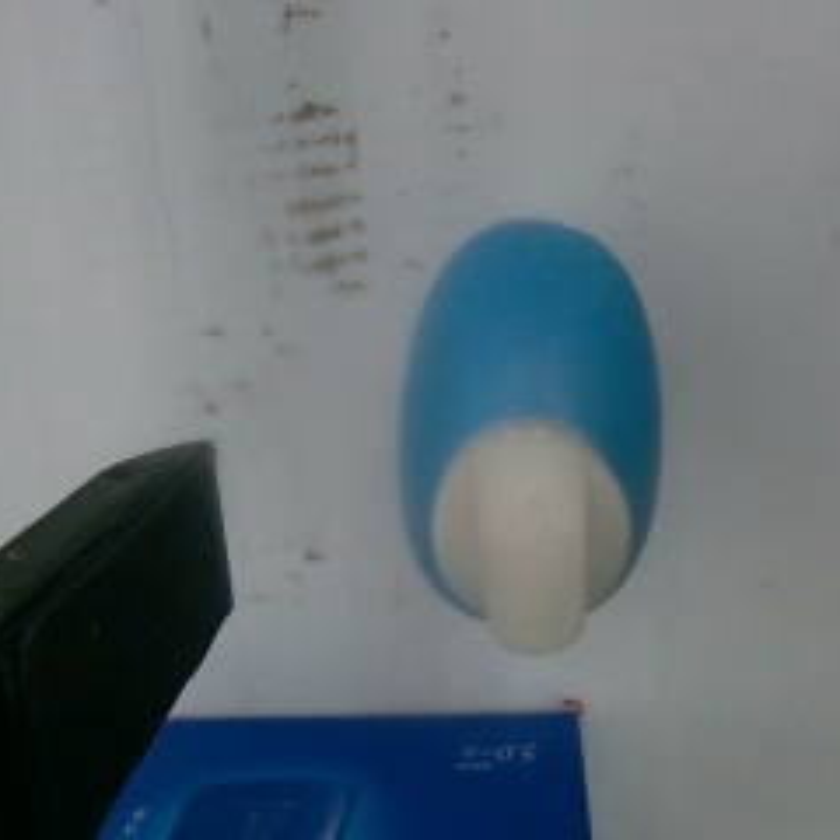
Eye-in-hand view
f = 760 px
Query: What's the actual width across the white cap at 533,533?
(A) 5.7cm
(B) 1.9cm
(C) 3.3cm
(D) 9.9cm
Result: C
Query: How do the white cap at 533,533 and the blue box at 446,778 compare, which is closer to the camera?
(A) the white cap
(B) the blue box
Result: A
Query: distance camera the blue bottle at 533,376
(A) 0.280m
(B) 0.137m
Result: B
